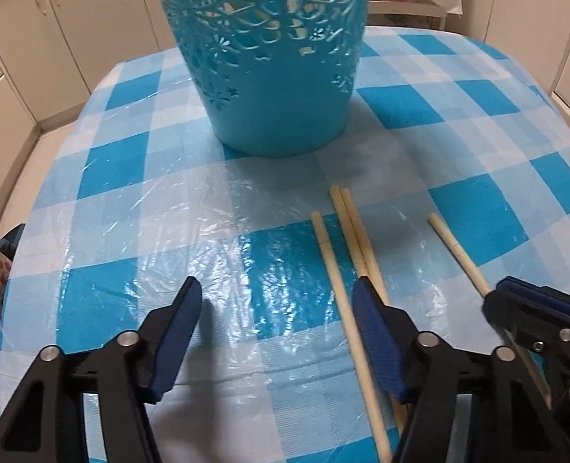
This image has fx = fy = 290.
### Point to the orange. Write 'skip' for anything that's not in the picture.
skip

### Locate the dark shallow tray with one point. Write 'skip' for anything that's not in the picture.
skip

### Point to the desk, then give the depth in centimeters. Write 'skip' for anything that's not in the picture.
(193,232), 15.1 cm

